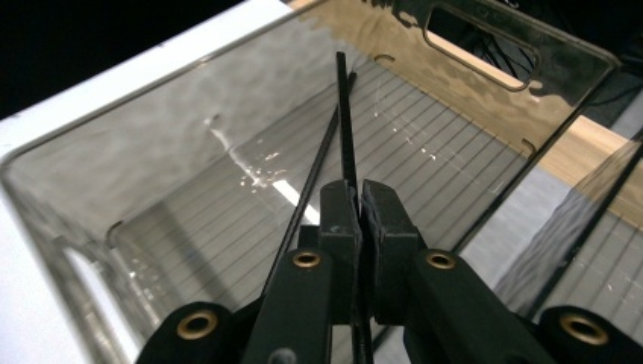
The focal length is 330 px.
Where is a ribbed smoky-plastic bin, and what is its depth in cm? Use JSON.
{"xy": [155, 190], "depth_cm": 20.6}
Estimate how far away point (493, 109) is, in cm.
23.8
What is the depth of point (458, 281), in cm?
6.3
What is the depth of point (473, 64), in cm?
23.8
